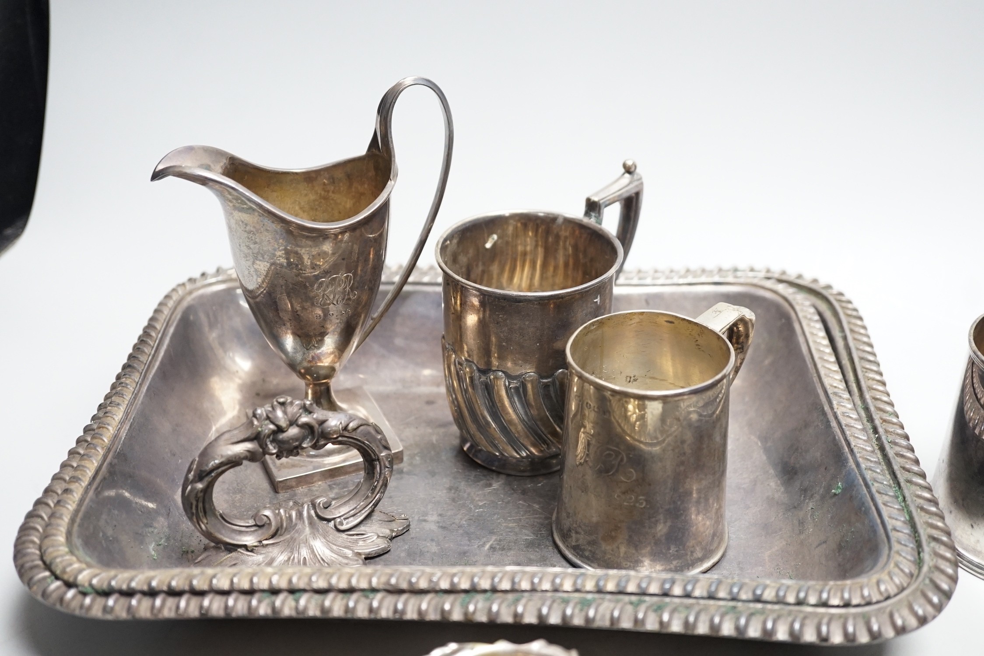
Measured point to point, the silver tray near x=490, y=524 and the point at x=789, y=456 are ten centimetres apart.
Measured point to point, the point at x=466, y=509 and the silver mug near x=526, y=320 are seven centimetres apart.
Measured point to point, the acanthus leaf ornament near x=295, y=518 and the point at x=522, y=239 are thirteen centimetres apart.
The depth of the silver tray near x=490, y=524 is fifty-six centimetres.
